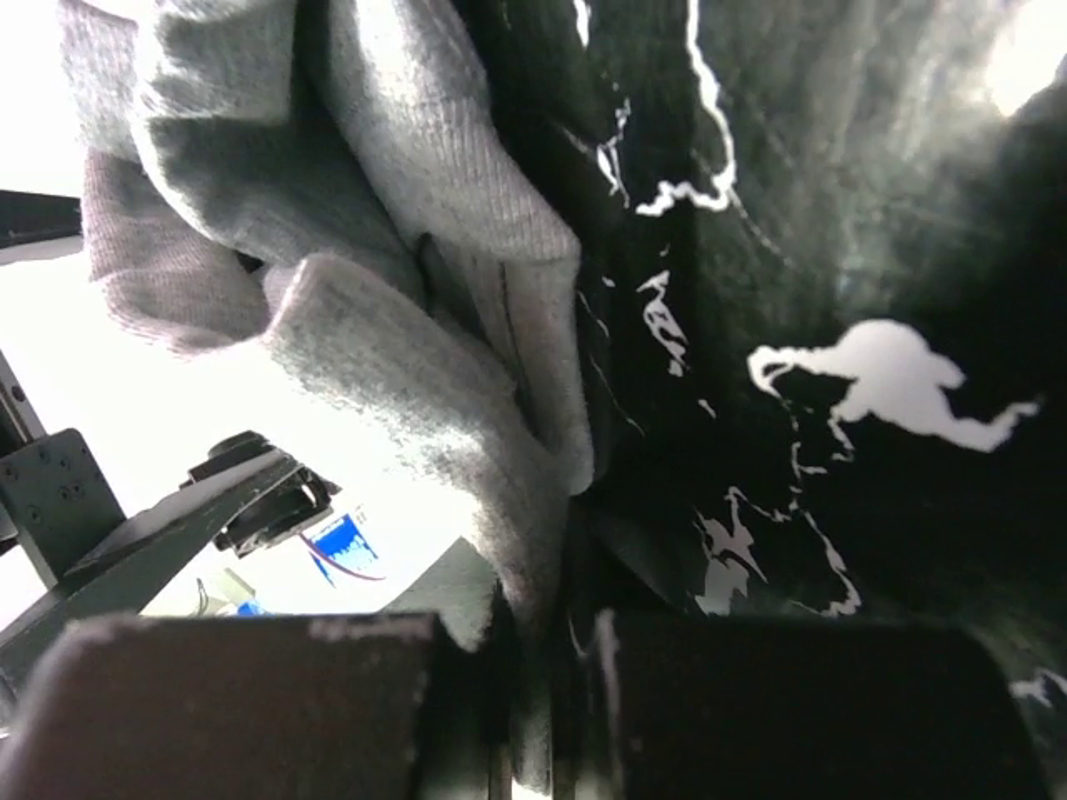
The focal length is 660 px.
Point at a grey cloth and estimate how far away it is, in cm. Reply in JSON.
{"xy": [317, 140], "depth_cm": 8.4}
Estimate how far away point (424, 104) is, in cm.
6.7
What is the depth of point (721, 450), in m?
0.075
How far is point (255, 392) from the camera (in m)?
0.071
